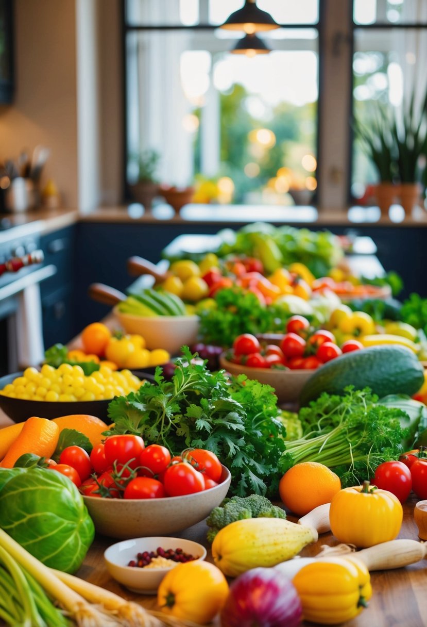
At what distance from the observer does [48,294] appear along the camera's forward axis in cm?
535

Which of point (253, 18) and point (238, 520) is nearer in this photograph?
point (238, 520)

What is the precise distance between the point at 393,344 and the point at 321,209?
14.1 ft

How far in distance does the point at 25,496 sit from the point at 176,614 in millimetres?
273

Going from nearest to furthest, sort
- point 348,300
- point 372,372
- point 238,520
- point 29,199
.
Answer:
1. point 238,520
2. point 372,372
3. point 348,300
4. point 29,199

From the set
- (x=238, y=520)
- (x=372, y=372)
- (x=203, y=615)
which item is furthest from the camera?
(x=372, y=372)

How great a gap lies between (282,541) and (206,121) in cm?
572

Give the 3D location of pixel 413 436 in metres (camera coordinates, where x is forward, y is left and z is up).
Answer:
(1.65, -0.42, -0.26)

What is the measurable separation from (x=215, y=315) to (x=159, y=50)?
14.6ft

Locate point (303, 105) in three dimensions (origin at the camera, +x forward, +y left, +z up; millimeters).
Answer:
(6340, -725, 1681)

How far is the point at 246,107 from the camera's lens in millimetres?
7137

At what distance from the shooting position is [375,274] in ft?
11.9

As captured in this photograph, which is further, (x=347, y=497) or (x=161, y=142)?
(x=161, y=142)

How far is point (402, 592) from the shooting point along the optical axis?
3.67 feet

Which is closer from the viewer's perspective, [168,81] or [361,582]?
[361,582]

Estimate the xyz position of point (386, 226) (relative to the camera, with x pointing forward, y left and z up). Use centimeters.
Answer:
(577, -127, 64)

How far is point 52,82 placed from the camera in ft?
18.9

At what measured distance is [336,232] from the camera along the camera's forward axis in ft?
19.1

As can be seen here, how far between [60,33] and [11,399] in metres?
4.62

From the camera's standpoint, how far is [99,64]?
6293 millimetres

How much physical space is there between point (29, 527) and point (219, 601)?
286mm

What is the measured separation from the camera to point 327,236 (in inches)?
159

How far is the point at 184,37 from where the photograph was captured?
628 cm
